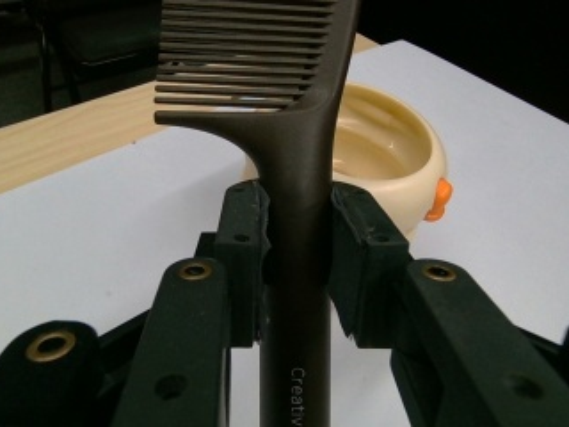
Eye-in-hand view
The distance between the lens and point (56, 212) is 24.5 cm.
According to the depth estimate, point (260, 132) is 9.4 cm from the camera.
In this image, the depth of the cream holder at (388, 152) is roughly 22.9 cm.
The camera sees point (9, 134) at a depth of 31.5 cm.
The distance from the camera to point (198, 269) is 7.3 cm.
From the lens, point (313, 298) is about 10.1 cm away.
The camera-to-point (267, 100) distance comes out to 9.6 cm.
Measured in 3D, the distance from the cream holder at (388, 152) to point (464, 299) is 17.4 cm.
